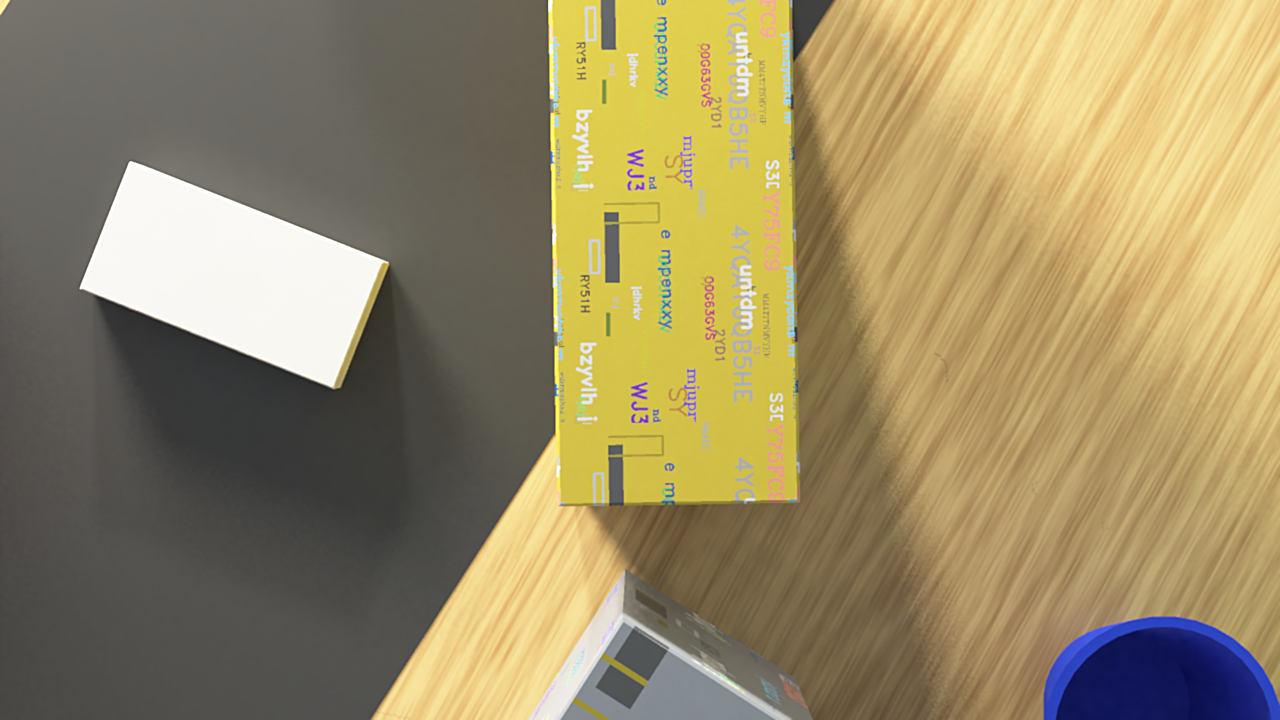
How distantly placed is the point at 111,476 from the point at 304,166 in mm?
110

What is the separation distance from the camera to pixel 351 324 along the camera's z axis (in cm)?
128.3

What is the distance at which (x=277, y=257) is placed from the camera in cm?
128.3

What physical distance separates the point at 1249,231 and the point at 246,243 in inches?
11.88

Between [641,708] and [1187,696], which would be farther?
[1187,696]

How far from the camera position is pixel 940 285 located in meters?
1.31

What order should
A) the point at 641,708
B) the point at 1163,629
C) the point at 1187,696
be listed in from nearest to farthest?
1. the point at 641,708
2. the point at 1163,629
3. the point at 1187,696

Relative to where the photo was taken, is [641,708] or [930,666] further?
[930,666]

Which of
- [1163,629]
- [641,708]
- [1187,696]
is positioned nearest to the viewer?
[641,708]

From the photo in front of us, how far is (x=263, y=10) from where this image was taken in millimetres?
1313

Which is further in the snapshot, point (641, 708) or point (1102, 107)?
point (1102, 107)

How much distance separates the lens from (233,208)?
4.209 ft

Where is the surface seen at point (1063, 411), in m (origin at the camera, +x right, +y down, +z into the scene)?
(0.128, 0.016, 1.314)

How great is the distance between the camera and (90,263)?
128.3cm

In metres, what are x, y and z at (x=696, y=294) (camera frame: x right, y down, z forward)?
(0.014, -0.017, 1.108)

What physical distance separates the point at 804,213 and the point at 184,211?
0.19 meters

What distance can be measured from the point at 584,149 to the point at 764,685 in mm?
170

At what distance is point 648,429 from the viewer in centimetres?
110.9

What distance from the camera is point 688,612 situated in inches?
51.12

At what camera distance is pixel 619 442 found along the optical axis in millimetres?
1109

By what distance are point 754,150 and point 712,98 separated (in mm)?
17

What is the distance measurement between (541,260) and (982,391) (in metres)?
0.14

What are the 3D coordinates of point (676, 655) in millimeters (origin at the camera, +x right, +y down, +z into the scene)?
(9, 75, 1097)
